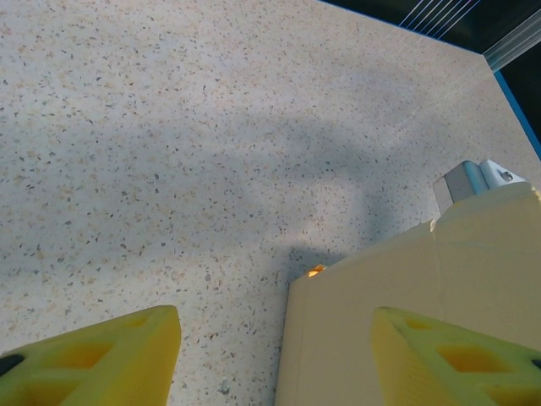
### Is it more than 20 inches from the camera to the point at (274, 41)? (yes/no)
No

### Is it more than 20 inches from the camera to the point at (68, 106)? (yes/no)
No

### Is it more than 30 inches from the camera to the point at (303, 127)? (yes/no)
No

